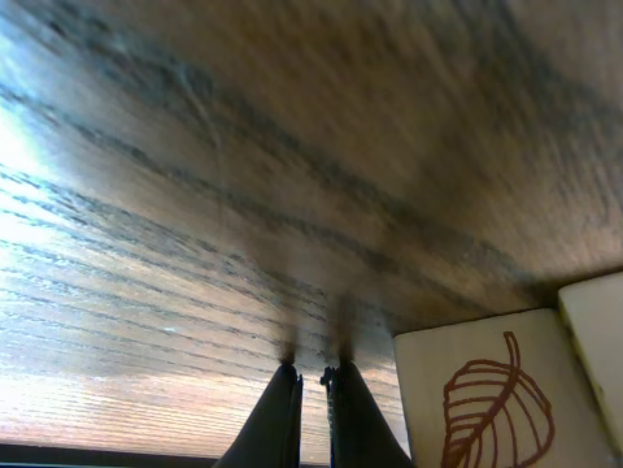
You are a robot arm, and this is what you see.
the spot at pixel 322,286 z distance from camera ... 6.2 centimetres
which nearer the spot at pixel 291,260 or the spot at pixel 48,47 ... the spot at pixel 48,47
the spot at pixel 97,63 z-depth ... 3.0 centimetres
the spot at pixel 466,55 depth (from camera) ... 3.1 centimetres
